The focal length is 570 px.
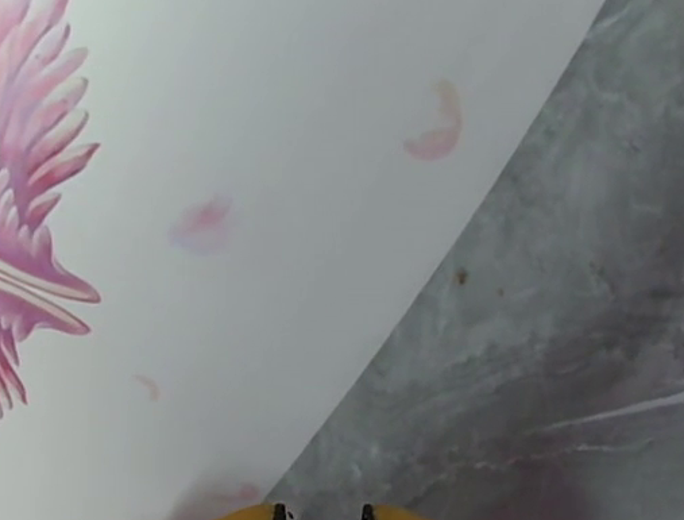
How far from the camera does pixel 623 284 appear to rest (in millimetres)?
304

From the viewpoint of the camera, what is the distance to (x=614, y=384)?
28.5cm

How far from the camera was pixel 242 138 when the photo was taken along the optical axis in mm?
429

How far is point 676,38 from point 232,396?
0.51 metres

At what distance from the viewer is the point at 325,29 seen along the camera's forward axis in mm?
394

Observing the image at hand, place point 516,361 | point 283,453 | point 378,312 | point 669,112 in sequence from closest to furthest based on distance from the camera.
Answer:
point 669,112, point 516,361, point 378,312, point 283,453

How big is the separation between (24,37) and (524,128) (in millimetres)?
411

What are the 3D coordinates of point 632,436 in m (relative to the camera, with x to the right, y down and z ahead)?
(0.154, 0.094, 0.259)

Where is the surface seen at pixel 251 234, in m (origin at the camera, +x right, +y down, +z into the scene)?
(-0.075, -0.021, 0.472)

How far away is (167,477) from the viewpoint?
0.63 m

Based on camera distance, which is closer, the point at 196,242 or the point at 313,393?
the point at 196,242

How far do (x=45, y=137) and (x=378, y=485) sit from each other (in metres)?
0.40

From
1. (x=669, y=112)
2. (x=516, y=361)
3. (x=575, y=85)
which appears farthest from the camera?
(x=575, y=85)

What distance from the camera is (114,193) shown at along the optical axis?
1.443 feet

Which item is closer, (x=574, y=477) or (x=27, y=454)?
(x=574, y=477)

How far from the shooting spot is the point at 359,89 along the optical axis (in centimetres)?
42.1

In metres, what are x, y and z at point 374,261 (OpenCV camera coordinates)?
(0.028, 0.001, 0.498)

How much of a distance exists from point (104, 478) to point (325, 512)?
0.30 m

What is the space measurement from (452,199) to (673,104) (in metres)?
0.21

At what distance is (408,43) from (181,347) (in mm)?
341

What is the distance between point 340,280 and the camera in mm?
505

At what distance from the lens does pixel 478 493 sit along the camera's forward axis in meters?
0.35

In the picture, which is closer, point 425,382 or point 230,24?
point 230,24
